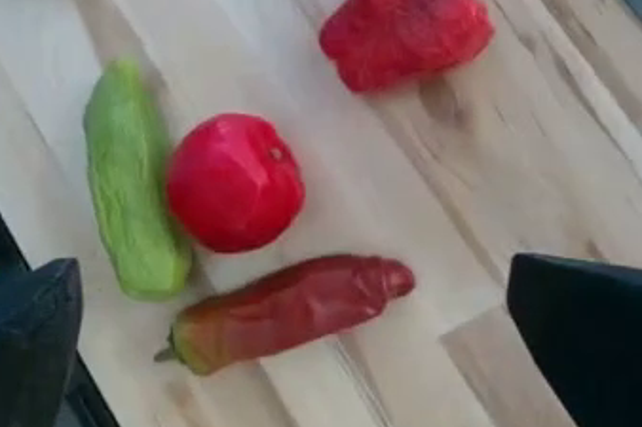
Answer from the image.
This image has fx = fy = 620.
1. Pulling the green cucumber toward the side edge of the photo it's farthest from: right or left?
right
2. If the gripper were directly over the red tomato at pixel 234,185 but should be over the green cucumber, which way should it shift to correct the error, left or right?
left
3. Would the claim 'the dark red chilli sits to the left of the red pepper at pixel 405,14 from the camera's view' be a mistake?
no
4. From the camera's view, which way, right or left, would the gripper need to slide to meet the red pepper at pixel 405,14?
right
